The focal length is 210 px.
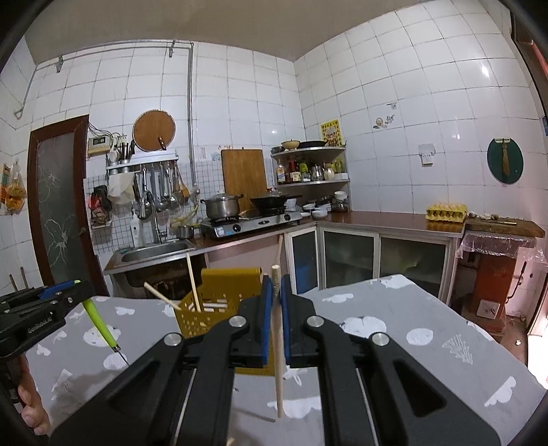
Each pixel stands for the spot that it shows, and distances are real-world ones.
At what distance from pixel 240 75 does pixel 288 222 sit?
1.61 metres

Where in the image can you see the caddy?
[206,308]

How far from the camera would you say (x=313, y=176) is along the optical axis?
1.96m

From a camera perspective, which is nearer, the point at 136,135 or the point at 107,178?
the point at 107,178

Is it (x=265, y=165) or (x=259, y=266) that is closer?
(x=259, y=266)

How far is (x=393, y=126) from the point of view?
57.15 inches

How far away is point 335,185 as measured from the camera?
208.4cm

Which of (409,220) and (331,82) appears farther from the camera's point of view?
(331,82)

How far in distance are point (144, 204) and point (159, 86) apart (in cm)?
109.3

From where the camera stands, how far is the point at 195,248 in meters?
1.15

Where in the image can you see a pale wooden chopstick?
(277, 329)

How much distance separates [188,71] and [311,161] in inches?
60.58

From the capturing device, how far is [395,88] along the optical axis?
4.316ft

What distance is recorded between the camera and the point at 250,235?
4.454 feet

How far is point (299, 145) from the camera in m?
1.90

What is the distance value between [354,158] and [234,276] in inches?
74.38

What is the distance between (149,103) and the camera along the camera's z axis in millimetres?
1319

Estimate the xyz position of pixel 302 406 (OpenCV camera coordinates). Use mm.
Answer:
(39, 250, 212)

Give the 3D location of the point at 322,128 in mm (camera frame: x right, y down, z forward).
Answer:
(519, -1055, 2094)
